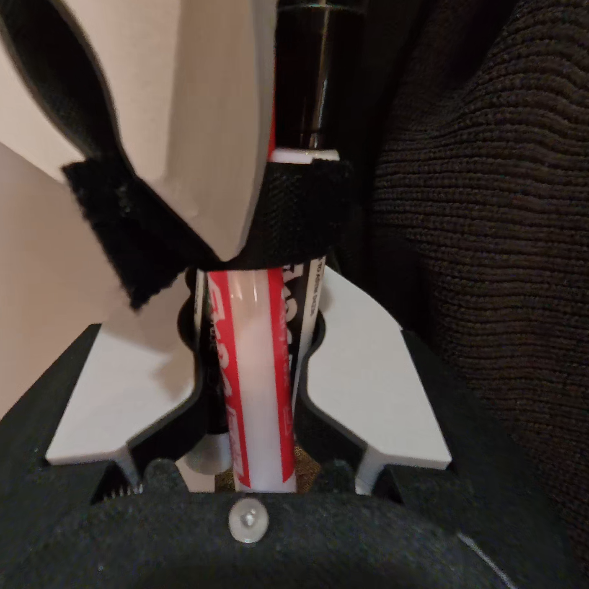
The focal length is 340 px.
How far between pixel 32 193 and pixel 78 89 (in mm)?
100

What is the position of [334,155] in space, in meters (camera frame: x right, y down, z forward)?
(0.007, -0.029, 0.071)

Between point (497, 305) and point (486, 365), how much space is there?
0.102ft

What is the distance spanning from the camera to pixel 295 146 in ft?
0.220

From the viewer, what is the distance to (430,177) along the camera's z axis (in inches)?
6.55

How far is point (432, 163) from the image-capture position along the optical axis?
167 millimetres

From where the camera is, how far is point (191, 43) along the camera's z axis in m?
0.036

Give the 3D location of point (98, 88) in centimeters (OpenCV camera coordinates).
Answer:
(-3.1, -3.2, 4.8)

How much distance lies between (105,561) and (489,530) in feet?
0.188

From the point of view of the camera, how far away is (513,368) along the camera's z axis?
17.3 centimetres

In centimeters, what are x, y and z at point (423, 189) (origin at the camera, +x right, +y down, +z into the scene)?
(5.9, -5.0, 16.8)

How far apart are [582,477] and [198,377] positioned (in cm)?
17.8

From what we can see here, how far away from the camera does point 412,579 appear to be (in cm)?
4.7

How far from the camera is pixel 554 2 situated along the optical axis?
0.142 meters

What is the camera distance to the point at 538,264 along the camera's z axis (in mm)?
158

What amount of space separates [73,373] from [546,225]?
0.594 ft

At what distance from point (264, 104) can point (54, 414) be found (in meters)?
0.071

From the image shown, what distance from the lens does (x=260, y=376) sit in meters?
0.080
